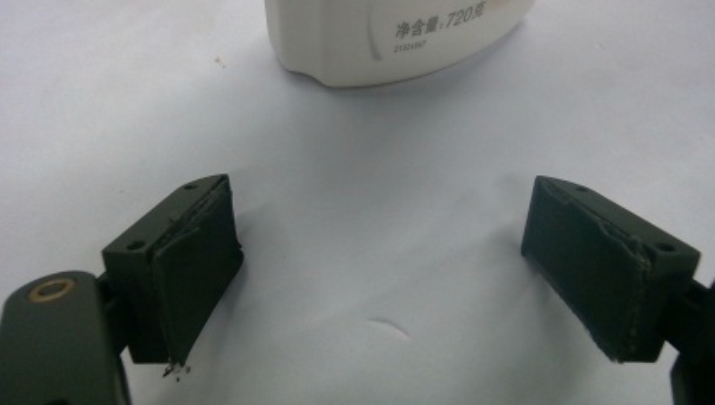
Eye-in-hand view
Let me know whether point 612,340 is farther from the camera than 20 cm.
No
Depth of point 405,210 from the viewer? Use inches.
4.2 in
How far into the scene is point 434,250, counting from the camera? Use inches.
4.0 in
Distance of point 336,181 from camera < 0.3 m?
Yes
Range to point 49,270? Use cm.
9.8 cm
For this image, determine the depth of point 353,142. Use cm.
11.7 cm
